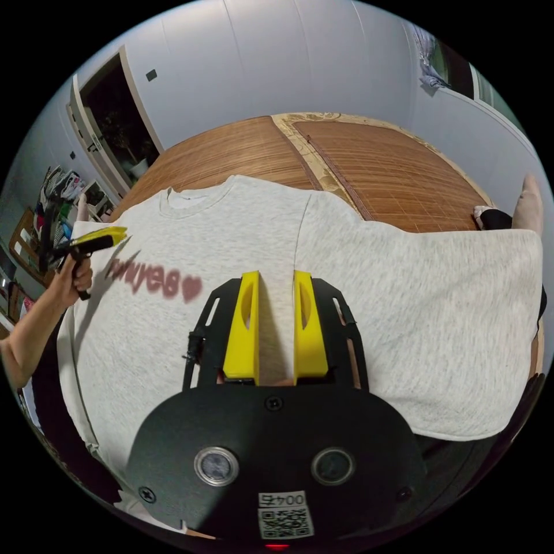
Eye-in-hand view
Depth to the spot at [166, 391], please. Tell me briefly.

Estimated at 139 mm.

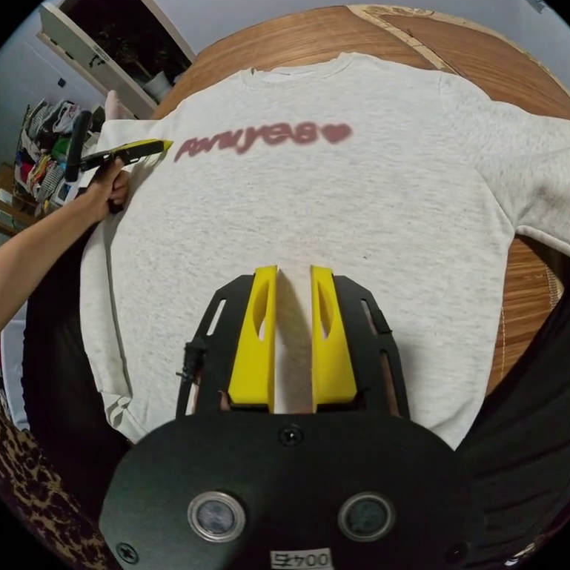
Depth to the spot at [361, 213], please. Tell me briefly.

Estimated at 175 mm.

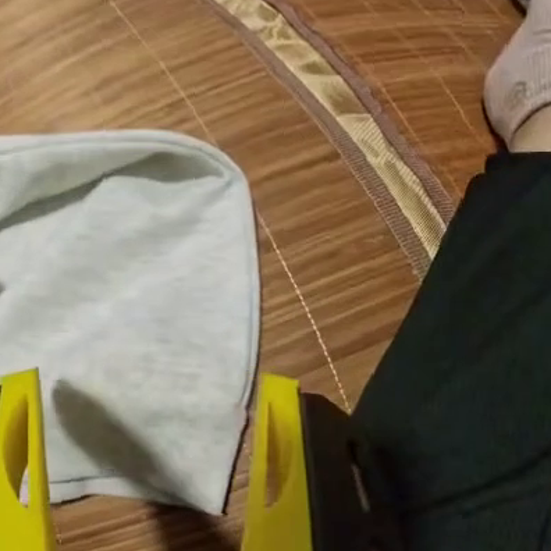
Depth to the spot at [120, 420], please. Tell me briefly.

Estimated at 187 mm.

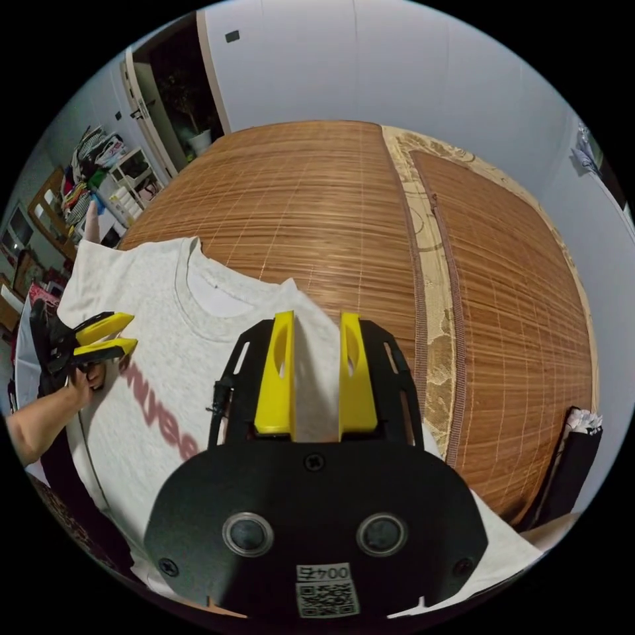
Depth to the spot at [171, 253], please. Tell me briefly.

Estimated at 254 mm.

